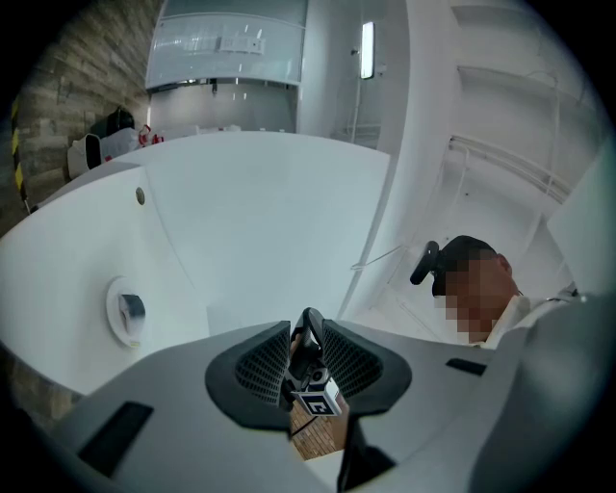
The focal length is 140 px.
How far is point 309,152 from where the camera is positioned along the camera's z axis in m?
0.599

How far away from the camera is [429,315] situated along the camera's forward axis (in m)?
1.662

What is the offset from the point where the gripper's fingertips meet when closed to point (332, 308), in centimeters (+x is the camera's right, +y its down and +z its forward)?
(28.0, 69.8, 155.3)

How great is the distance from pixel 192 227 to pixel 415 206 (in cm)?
186.3

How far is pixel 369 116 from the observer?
5.069ft

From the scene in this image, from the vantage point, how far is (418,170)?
1.028m

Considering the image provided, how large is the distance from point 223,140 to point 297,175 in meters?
0.344

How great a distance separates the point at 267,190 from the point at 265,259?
37.6 centimetres

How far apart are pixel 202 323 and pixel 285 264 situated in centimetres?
57.6

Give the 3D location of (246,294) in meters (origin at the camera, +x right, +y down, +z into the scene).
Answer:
(-0.389, 0.302, 0.853)

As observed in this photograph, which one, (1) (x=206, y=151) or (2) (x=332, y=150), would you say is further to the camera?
(2) (x=332, y=150)

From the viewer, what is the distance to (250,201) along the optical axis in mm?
590

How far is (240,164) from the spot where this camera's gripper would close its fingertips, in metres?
0.598

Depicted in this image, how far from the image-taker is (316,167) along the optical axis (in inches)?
25.76

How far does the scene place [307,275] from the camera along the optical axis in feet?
3.485

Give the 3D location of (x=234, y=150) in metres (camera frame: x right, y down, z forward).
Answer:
(-0.278, -0.359, 0.452)

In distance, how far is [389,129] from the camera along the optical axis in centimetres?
78.5

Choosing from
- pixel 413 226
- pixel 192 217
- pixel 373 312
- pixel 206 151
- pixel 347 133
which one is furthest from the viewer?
pixel 373 312

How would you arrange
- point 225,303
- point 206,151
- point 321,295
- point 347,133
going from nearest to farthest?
1. point 206,151
2. point 225,303
3. point 321,295
4. point 347,133

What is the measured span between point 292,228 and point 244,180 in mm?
340

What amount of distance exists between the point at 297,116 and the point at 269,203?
6.966ft

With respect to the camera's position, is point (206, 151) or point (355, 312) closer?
point (206, 151)

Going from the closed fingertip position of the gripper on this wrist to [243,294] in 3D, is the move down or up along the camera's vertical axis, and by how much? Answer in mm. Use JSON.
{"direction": "down", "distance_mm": 245}

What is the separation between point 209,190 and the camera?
479mm

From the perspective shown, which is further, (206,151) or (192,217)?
(192,217)

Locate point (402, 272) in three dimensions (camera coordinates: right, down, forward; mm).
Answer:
(1398, 381, 1926)

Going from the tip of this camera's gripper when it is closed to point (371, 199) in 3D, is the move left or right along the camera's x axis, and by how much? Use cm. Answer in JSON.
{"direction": "right", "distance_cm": 44.0}
